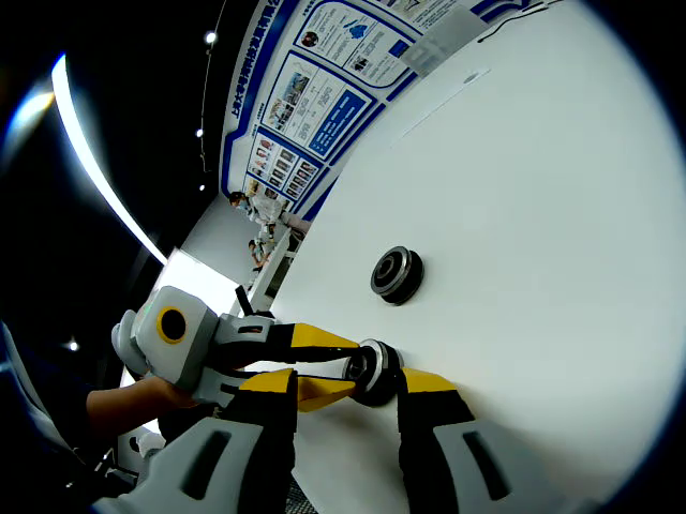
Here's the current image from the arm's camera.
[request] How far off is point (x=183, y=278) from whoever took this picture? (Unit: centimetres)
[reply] 329.6 centimetres
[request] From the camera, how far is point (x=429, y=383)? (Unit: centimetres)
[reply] 8.4 centimetres
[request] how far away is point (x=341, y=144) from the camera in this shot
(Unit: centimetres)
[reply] 235.9 centimetres
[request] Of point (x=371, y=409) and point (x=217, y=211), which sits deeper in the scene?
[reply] point (x=217, y=211)
